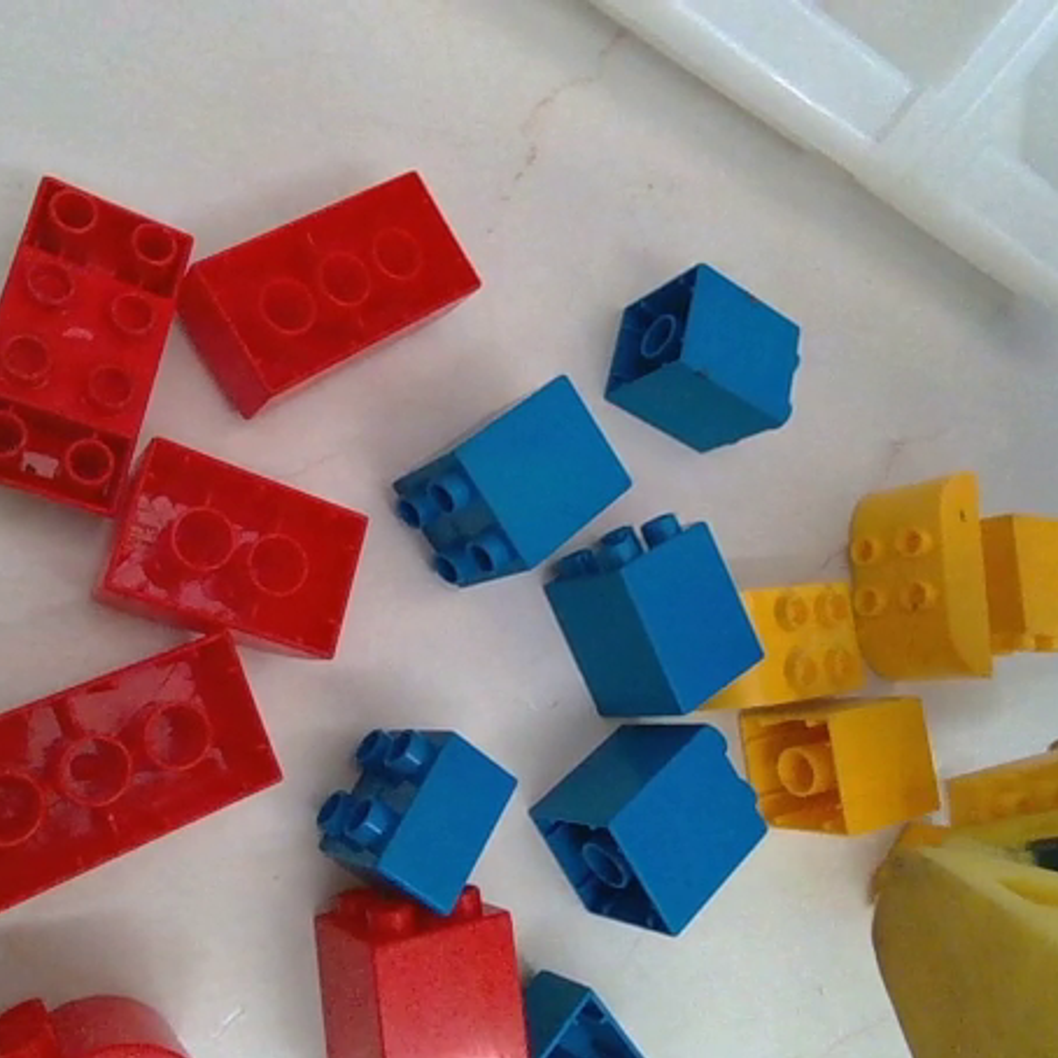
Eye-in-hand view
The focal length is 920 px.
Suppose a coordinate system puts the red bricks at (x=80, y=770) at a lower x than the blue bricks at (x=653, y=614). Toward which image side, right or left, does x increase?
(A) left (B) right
B
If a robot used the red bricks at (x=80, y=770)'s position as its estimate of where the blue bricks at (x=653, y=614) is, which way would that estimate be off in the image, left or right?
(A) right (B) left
B
